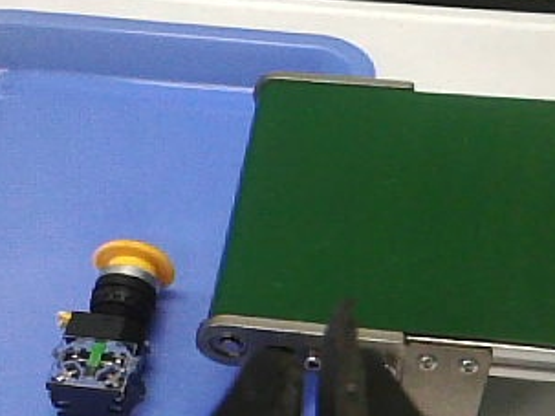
The surface at (33, 187) closer than the surface at (207, 394)? Return a boolean.
Answer: False
The surface at (301, 154) closer than the surface at (480, 387)? Return a boolean.
Answer: False
The surface at (171, 251) closer than the surface at (107, 21)? Return a boolean.
Answer: True
Quick one: depth of the surface at (321, 184) in cm? Round it. Spell it out.
Answer: Forty centimetres
I want to know how far the surface at (480, 387) is from the surface at (33, 187). Report lengths in cm. Round it. Spell it out.
Answer: Twenty-seven centimetres
